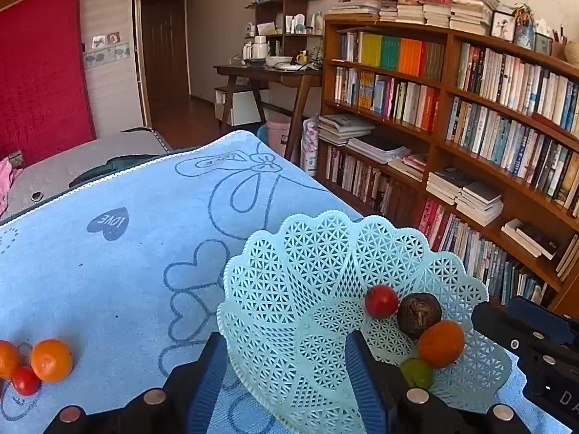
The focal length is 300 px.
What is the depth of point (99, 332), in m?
0.23
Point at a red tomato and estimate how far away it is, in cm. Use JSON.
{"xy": [381, 301], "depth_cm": 24.3}
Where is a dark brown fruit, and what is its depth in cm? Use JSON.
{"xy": [418, 314], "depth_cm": 22.3}
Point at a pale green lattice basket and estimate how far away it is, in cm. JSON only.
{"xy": [289, 290], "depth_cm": 24.9}
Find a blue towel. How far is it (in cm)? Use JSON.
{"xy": [103, 290], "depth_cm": 26.3}
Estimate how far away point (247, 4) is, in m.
2.22
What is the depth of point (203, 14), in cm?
314.3
